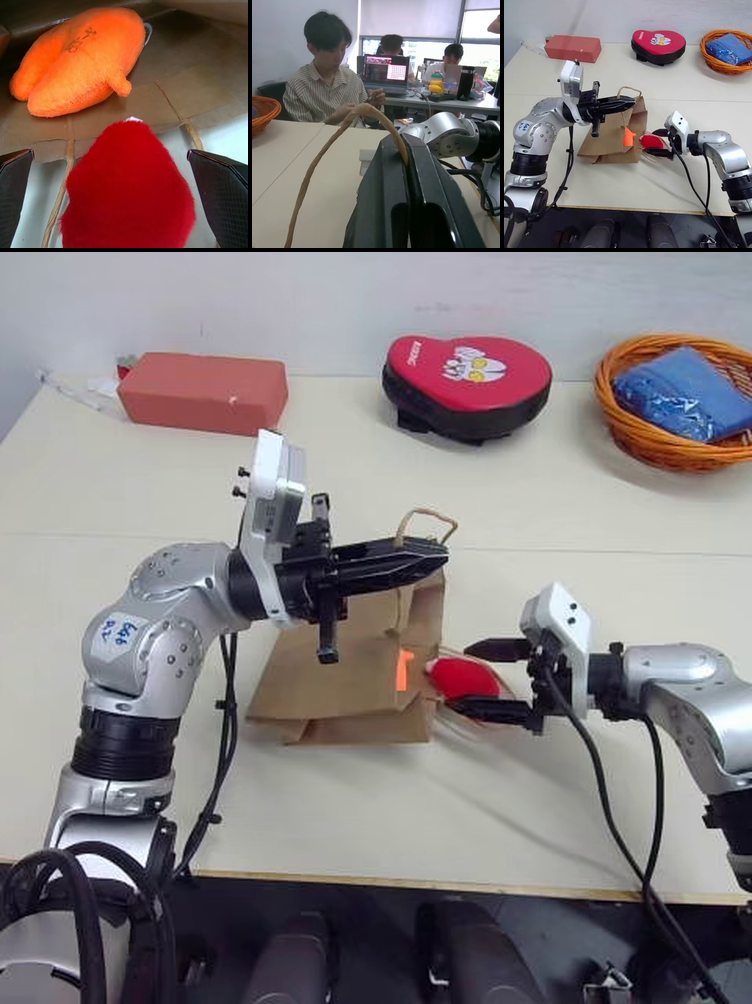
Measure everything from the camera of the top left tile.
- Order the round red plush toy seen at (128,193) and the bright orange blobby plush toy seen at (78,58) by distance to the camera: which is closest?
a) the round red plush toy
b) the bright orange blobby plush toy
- a
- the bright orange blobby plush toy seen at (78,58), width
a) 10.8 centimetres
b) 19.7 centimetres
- a
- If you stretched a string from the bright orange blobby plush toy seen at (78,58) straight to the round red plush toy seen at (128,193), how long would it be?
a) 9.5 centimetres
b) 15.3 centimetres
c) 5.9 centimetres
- a
